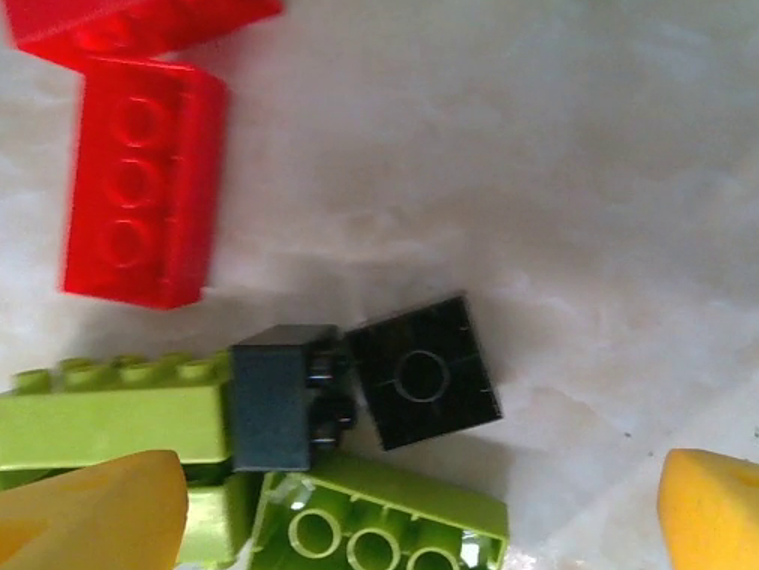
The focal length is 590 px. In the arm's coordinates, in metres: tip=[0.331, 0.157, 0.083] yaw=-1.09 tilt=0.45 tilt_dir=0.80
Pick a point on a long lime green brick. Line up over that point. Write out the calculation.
Long lime green brick: pixel (81, 414)
Spot straight below the gripper: (454, 395)
Error right in the image ≈ -0.094 m
Error up in the image ≈ -0.006 m
Image right, in the arm's axes = (cos(yaw), sin(yaw)) = (cos(-1.09), sin(-1.09)) = (0.462, -0.887)
Image up, in the arm's axes = (-sin(yaw), cos(yaw)) = (0.887, 0.462)
Move = error right × image right + error up × image up = -0.094 × (0.462, -0.887) + (-0.006) × (0.887, 0.462) = (-0.049, 0.081) m
Goal = tip + move = (0.331, 0.157) + (-0.049, 0.081) = (0.282, 0.238) m
Length of the move = √((-0.049)² + 0.081²) = 0.095 m
Lined up already (within 0.02 m)? 0.095 ≥ 0.02, so no
